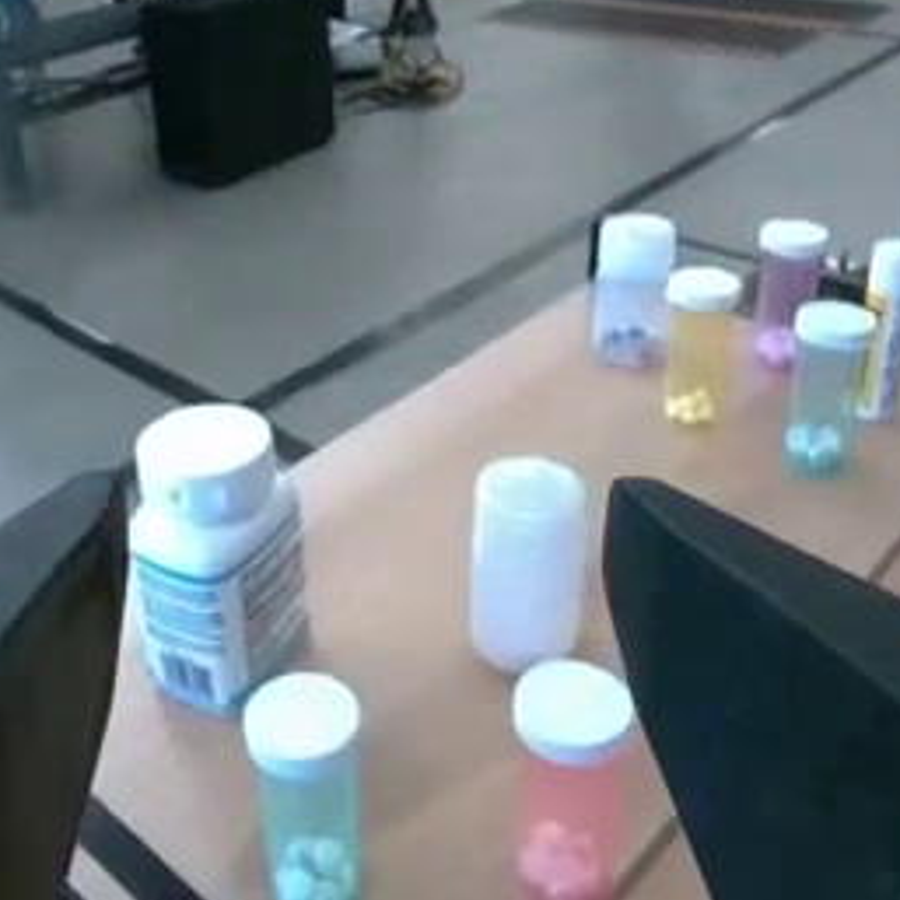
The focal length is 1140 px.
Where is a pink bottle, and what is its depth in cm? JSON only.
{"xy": [569, 705], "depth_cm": 25.5}
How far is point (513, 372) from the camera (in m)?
0.514
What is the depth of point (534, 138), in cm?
385.0
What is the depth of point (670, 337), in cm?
46.1
